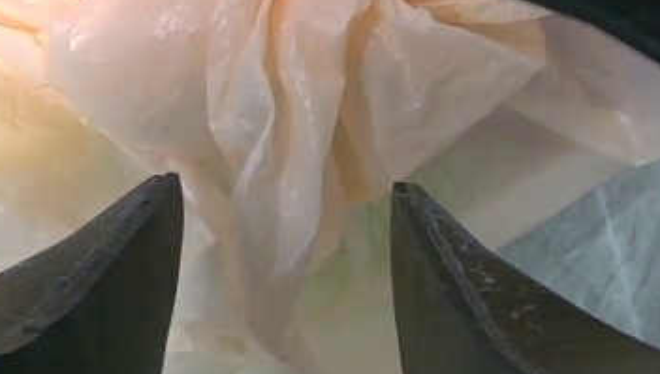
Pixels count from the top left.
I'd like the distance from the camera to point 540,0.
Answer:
99 millimeters
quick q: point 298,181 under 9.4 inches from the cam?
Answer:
yes
